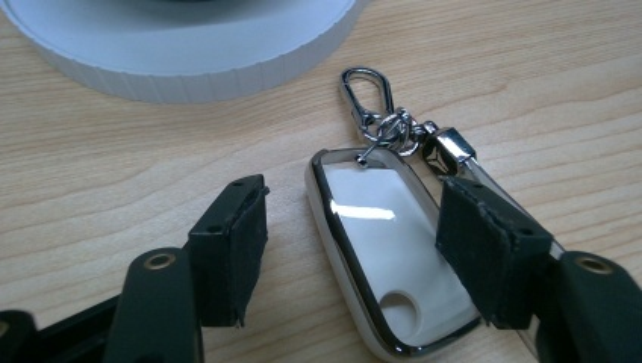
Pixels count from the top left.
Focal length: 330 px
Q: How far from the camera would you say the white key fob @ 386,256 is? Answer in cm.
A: 10 cm.
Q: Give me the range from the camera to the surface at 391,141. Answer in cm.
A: 12 cm.
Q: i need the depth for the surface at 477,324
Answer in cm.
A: 9 cm.
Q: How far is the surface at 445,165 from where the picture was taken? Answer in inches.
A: 5 in.
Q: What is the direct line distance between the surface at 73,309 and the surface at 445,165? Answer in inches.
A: 5 in.
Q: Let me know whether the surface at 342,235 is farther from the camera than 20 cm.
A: No.
